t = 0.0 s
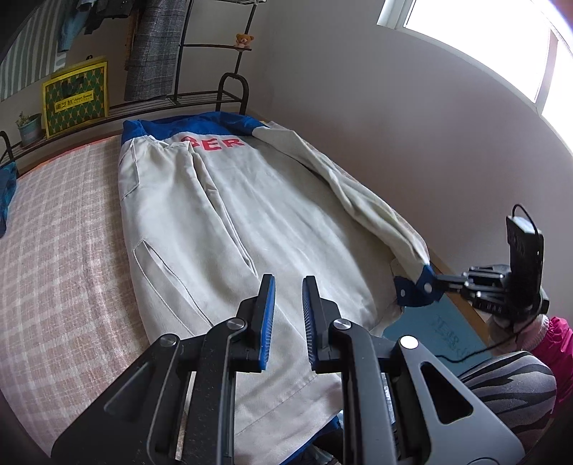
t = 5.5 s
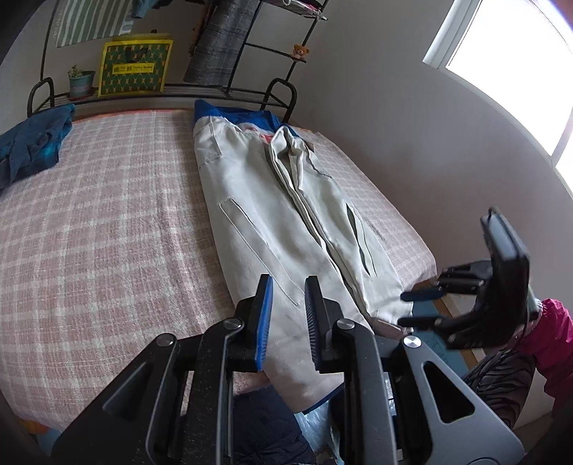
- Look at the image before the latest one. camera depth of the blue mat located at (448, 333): 61.6cm.
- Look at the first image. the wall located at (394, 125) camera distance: 87.3cm.
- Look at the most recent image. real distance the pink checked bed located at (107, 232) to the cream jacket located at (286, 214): 25.7cm.
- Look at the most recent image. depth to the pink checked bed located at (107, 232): 21.3cm.
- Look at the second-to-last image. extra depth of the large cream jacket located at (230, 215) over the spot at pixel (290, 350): 11.5cm.
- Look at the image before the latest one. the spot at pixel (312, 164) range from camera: 48.7cm.
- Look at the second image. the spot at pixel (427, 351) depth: 5.6cm.
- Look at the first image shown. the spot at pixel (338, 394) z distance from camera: 15.7cm.
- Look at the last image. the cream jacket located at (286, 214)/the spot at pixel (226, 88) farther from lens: The spot at pixel (226, 88).
